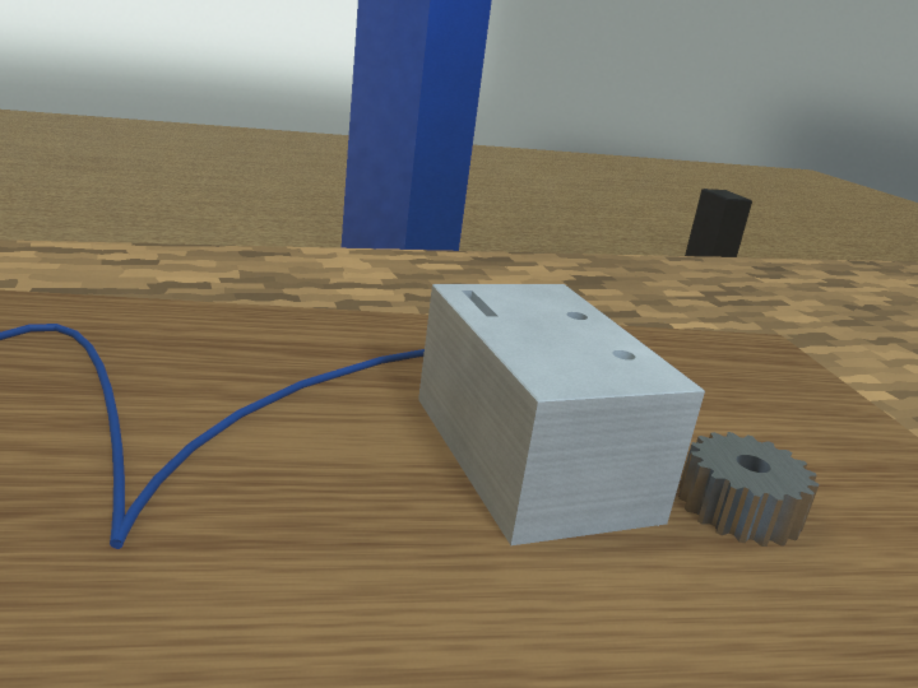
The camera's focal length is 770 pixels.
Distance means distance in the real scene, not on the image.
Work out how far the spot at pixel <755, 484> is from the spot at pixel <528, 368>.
10 cm
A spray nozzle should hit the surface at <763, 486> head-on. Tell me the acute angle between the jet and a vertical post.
0°
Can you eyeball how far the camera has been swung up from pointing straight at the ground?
67°
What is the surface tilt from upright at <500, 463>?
0°
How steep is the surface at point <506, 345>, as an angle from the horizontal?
0°
